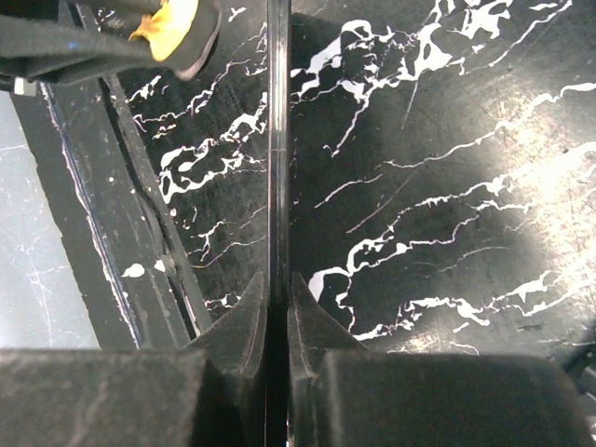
- further back: the whiteboard at (277, 140) or pixel (447, 121): pixel (447, 121)
- spatial distance the whiteboard at (277, 140) to pixel (464, 295) (cm): 20.6
- pixel (514, 172) depth (from camera) (cm): 24.4
- depth at pixel (329, 123) (cm): 28.7
- pixel (360, 217) or pixel (158, 360) nearer camera: pixel (158, 360)
- straight-line distance pixel (514, 172) to pixel (447, 121) (cm): 5.0
- pixel (464, 295) depth value (cm): 26.3
